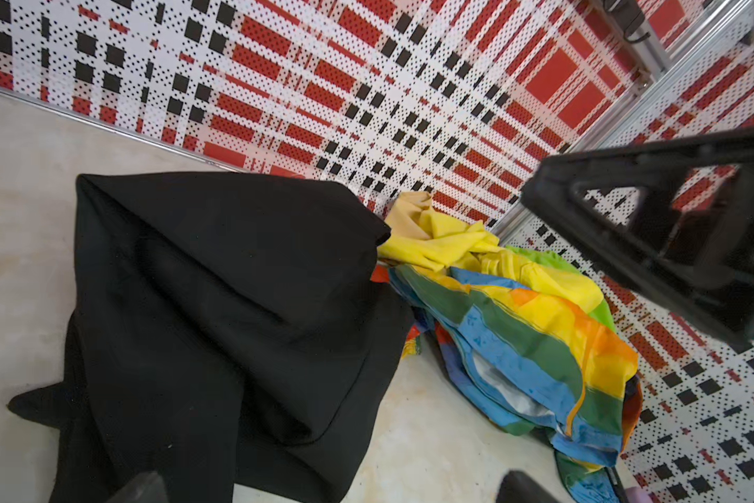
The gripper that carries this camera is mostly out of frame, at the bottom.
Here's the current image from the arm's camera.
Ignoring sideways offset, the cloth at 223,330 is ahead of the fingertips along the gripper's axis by 13.9 centimeters.
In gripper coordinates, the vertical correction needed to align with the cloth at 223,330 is 3.9 centimeters down.
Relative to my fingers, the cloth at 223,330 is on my left.
